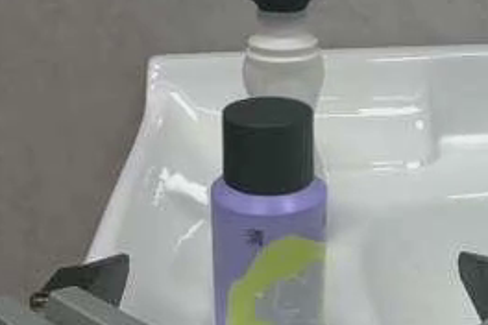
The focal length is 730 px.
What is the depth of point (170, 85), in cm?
54.5
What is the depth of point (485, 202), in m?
0.47
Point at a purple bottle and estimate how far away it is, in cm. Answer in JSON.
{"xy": [268, 194], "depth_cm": 27.3}
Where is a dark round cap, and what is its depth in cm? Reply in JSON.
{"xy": [265, 130], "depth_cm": 27.1}
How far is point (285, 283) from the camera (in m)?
0.28
